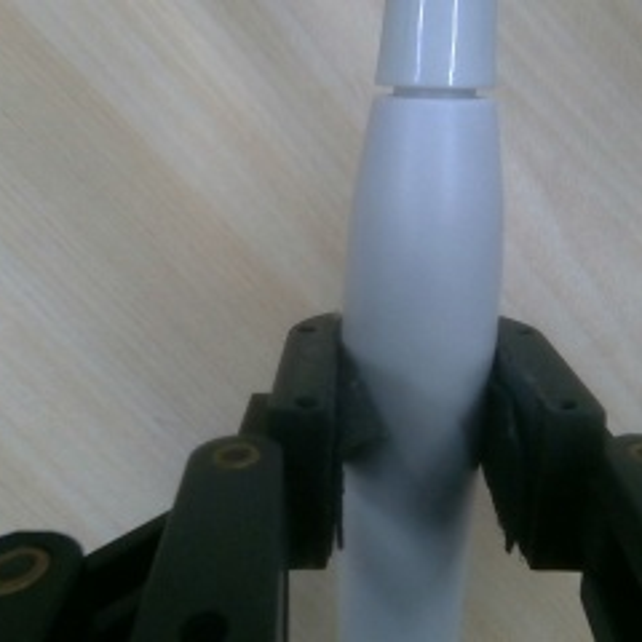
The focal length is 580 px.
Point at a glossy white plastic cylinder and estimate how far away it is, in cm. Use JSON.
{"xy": [423, 234], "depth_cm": 8.0}
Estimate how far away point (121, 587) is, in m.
0.065
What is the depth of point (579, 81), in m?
0.136
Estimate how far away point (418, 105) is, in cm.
7.7
